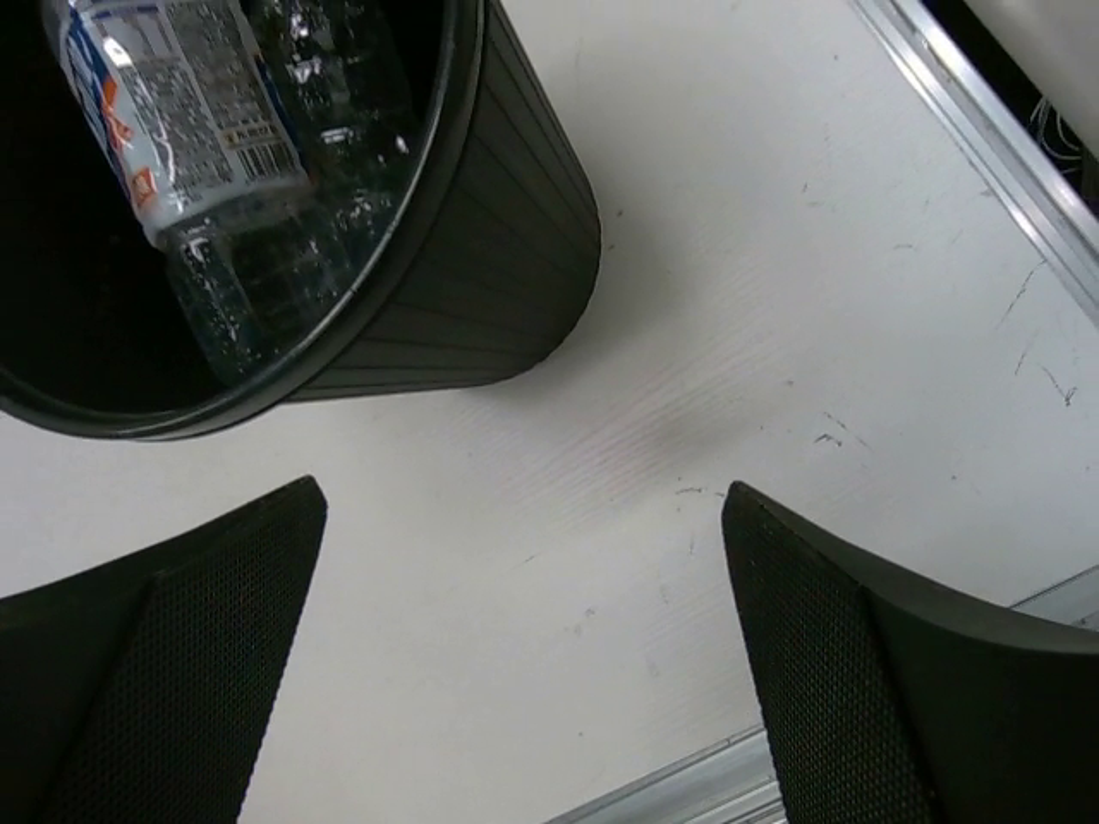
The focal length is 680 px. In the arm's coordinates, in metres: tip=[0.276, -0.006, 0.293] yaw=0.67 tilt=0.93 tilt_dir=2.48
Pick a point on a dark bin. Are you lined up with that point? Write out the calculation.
Dark bin: pixel (478, 282)
Going straight down, the gripper lands at: (678, 453)
Error right in the image ≈ -0.050 m
Error up in the image ≈ 0.069 m
Image right, in the arm's axes = (cos(yaw), sin(yaw)) = (cos(0.67), sin(0.67)) = (0.784, 0.621)
Image up, in the arm's axes = (-sin(yaw), cos(yaw)) = (-0.621, 0.784)
Move = error right * image right + error up * image up = -0.050 * (0.784, 0.621) + 0.069 * (-0.621, 0.784) = (-0.082, 0.023) m
Target = tip + move = (0.276, -0.006) + (-0.082, 0.023) = (0.194, 0.017) m
Length of the move = sqrt((-0.082)^2 + 0.023^2) = 0.085 m
Lined up (within 0.02 m)? 0.085 >= 0.02, so no
